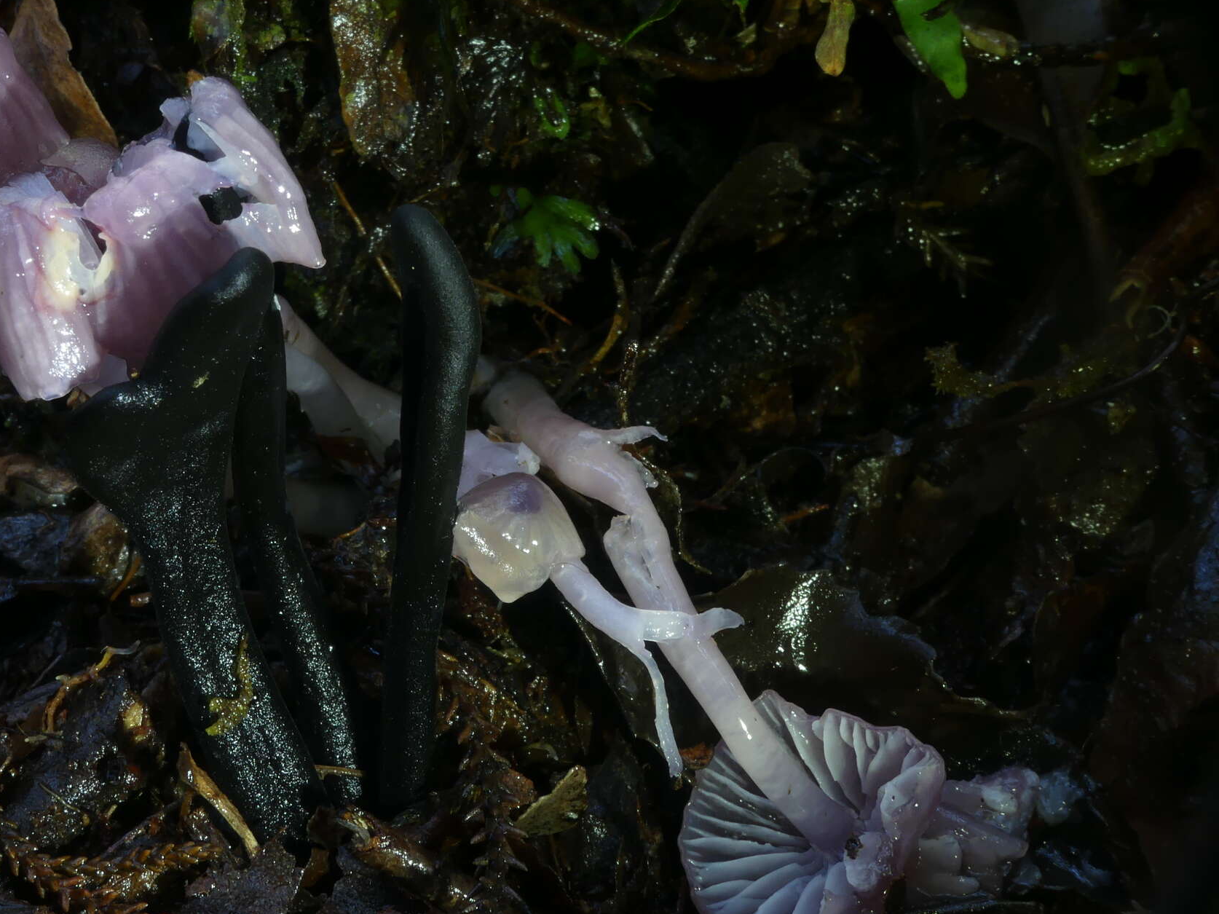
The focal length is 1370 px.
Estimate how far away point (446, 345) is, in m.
0.101
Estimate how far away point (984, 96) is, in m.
0.141
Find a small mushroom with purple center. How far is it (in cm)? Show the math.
Location: (554, 551)
Edge pixels: (464, 470), (679, 751)
Size in pixels = √((679 − 464)² + (751 − 470)²) = 354 px
Real size ≈ 3.0 cm
Depth = focal length × real size / size in pixels = 1370 × 3.0 / 354 = 11.6 cm
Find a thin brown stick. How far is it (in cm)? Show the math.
Location: (366, 237)
Edge pixels: (333, 180), (399, 296)
Size in pixels = √((399 − 333)² + (296 − 180)²) = 133 px
Real size ≈ 1.4 cm
Depth = focal length × real size / size in pixels = 1370 × 1.4 / 133 = 14.4 cm
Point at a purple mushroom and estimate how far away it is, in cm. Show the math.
Location: (773, 757)
Edge pixels: (496, 386), (917, 891)
Size in pixels = √((917 − 496)² + (891 − 386)²) = 657 px
Real size ≈ 5.7 cm
Depth = focal length × real size / size in pixels = 1370 × 5.7 / 657 = 11.9 cm
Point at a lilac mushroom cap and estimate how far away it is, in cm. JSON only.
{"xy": [789, 861], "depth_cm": 12.0}
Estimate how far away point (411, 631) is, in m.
0.111
